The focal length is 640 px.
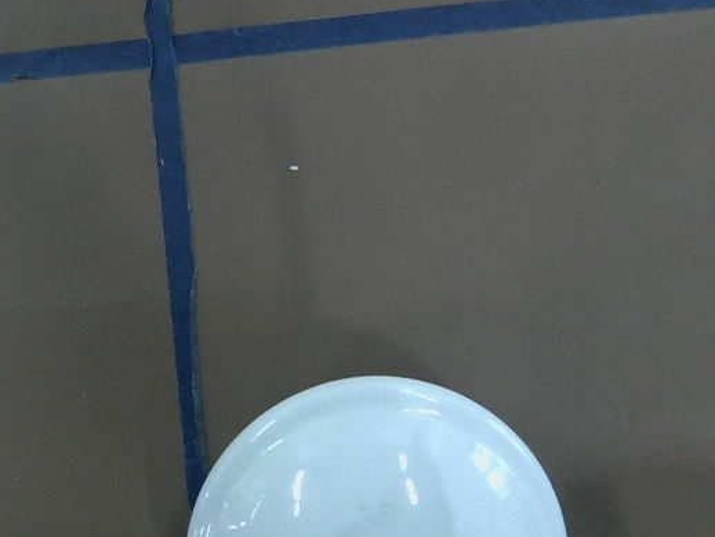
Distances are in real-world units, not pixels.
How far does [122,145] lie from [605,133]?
156 mm

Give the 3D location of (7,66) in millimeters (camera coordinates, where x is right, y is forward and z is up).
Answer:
(-116, 211, 67)

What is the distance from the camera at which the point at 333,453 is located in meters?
0.182

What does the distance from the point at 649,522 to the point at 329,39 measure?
186mm

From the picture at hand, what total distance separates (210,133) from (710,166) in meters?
0.161

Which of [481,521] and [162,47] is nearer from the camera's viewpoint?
[481,521]

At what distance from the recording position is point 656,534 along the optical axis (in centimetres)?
20.7

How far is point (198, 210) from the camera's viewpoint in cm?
20.9

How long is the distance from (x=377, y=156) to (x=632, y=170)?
0.082 m

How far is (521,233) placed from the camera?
20.8 centimetres

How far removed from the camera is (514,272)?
0.208m

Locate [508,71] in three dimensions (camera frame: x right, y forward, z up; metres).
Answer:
(0.049, 0.208, 0.063)

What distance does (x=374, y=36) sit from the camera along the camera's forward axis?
208 mm

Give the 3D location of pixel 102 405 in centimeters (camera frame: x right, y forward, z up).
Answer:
(-8.4, 20.9, -4.5)

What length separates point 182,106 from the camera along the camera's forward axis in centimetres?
20.9

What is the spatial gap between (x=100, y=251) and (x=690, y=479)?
0.670 feet

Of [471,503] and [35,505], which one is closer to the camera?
[471,503]

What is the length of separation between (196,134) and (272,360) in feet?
0.256

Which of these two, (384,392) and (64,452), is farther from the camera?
(64,452)

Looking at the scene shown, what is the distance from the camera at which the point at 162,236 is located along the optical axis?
20.9cm

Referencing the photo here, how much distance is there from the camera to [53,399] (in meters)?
0.209
